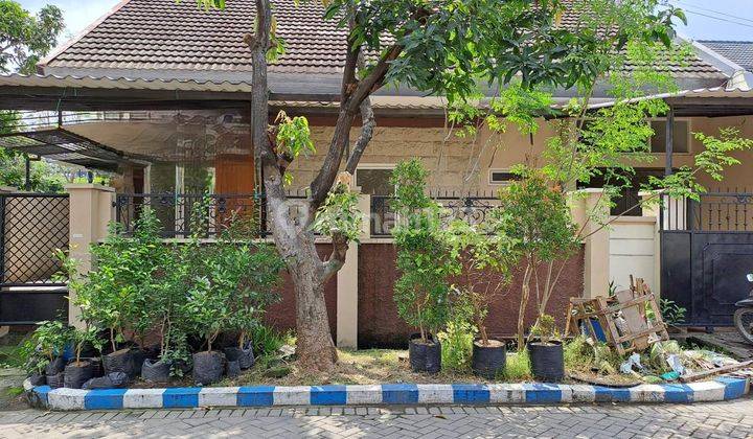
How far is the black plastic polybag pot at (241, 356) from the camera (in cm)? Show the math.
Endpoints: (225, 357), (254, 357)
True size ≈ 32.5 cm
Size in the image = 254 − 225 = 29 px
Focal length ≈ 510 px
Depth = focal length × true size ÷ size in the image = 510 × 32.5 ÷ 29 = 571.6 cm
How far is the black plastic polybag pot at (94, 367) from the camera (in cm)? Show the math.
Endpoints: (91, 356), (95, 377)
True size ≈ 21.9 cm
Size in the image = √((95 − 91)² + (377 − 356)²) = 21 px
Depth = focal length × true size ÷ size in the image = 510 × 21.9 ÷ 21 = 531.9 cm
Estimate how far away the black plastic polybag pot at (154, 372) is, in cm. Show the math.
Endpoints: (141, 371), (170, 371)
True size ≈ 30.5 cm
Size in the image = 170 − 141 = 29 px
Depth = focal length × true size ÷ size in the image = 510 × 30.5 ÷ 29 = 536.4 cm
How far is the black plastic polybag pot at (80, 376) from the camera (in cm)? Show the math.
Endpoints: (63, 373), (93, 373)
True size ≈ 31.0 cm
Size in the image = 93 − 63 = 30 px
Depth = focal length × true size ÷ size in the image = 510 × 31.0 ÷ 30 = 527.0 cm
